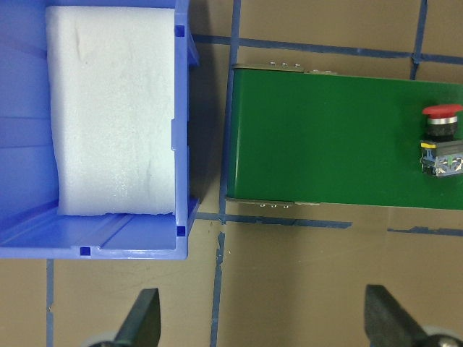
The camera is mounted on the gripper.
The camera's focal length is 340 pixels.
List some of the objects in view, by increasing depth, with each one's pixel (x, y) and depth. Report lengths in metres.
1. red emergency stop button: [438, 111]; 0.372 m
2. blue plastic bin: [30, 226]; 0.386 m
3. green conveyor belt: [296, 136]; 0.388 m
4. white foam sheet: [111, 69]; 0.414 m

